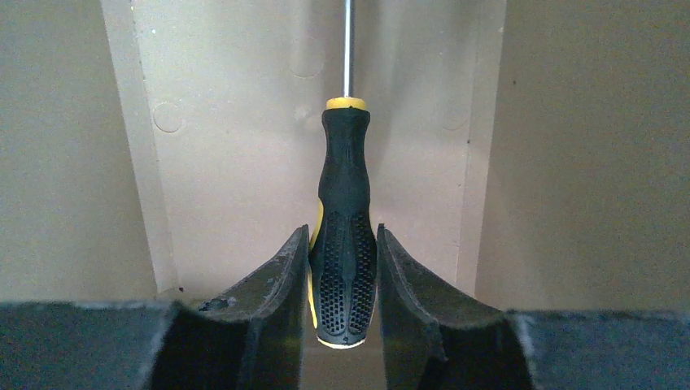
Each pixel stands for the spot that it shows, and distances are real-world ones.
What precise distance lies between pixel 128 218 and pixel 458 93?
183 mm

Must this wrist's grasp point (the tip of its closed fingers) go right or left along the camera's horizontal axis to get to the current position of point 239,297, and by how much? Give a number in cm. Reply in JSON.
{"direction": "left", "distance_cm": 2.3}

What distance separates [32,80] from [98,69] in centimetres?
3.4

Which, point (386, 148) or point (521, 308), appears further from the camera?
point (386, 148)

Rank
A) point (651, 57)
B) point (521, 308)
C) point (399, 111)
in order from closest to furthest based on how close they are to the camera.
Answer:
point (651, 57), point (521, 308), point (399, 111)

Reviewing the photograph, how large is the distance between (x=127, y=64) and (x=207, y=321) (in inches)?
7.30

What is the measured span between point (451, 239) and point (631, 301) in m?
0.114

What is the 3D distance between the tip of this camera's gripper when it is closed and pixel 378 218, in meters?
0.055

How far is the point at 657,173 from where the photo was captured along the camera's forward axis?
0.276ft

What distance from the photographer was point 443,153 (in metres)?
0.189

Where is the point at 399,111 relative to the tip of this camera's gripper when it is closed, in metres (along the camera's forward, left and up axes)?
(0.033, -0.028, 0.060)

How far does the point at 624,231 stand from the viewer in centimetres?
9.4

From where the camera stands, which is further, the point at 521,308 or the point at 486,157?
the point at 486,157

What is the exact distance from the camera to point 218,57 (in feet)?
0.577

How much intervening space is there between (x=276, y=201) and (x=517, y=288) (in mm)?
130

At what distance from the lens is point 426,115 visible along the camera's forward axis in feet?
0.601

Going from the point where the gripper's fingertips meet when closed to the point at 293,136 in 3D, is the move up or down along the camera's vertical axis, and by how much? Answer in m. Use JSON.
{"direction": "up", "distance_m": 0.048}

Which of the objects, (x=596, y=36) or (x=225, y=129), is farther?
(x=225, y=129)

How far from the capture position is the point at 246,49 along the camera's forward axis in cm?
17.5

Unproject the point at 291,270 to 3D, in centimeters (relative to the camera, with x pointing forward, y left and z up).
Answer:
(9.6, 1.5, -2.1)

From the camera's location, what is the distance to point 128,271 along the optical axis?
18.3 centimetres

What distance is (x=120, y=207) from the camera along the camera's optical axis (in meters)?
0.177

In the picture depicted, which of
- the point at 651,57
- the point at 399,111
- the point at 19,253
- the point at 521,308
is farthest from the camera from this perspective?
the point at 399,111

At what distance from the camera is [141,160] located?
0.187 meters

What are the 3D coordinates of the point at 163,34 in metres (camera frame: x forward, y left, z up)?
(0.172, 0.092, 0.080)

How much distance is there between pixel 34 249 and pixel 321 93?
137 mm

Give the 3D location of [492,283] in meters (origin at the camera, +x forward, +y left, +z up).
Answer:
(0.184, -0.076, -0.046)
